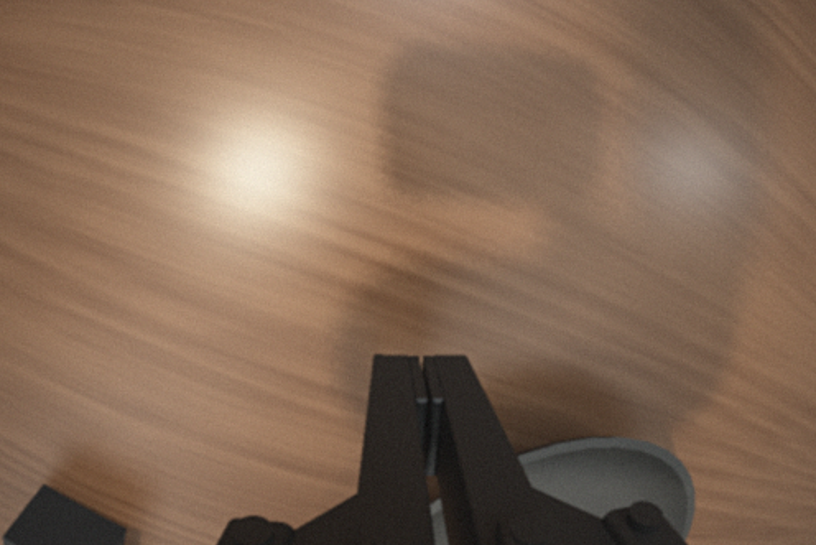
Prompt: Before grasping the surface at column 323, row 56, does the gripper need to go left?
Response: Yes.

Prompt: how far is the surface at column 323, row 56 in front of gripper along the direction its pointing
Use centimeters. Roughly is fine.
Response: 2

